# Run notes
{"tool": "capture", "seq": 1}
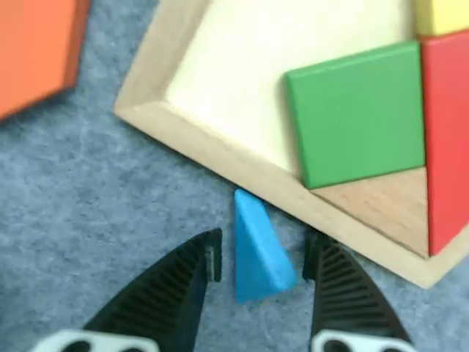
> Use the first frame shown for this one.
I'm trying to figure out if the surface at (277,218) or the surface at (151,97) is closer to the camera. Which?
the surface at (151,97)
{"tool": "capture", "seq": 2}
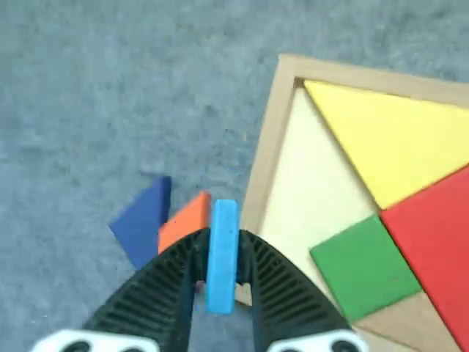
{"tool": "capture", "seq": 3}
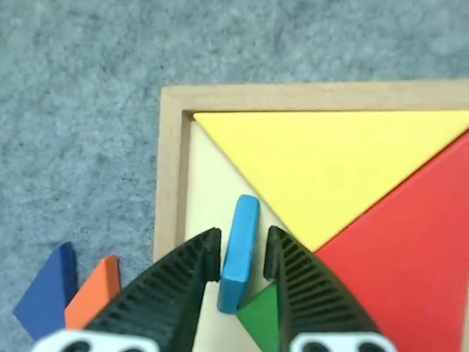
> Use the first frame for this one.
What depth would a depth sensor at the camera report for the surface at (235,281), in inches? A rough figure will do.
5 inches
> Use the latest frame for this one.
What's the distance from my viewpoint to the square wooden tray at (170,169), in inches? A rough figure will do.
5 inches
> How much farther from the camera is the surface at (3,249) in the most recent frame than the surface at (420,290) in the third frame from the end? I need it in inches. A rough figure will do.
2 inches
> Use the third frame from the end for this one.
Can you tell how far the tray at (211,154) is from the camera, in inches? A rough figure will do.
4 inches
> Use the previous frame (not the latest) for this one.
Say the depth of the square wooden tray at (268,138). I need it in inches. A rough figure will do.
7 inches
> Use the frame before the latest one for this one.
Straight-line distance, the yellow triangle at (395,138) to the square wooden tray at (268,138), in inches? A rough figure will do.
2 inches
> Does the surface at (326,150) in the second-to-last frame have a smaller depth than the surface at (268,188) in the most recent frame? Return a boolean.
false
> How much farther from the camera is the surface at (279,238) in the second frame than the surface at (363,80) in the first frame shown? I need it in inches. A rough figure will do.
3 inches
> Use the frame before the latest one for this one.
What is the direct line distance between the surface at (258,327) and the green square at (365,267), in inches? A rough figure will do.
3 inches
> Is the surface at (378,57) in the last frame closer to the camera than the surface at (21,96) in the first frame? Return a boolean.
false
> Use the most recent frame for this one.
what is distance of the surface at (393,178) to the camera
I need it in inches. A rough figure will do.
4 inches
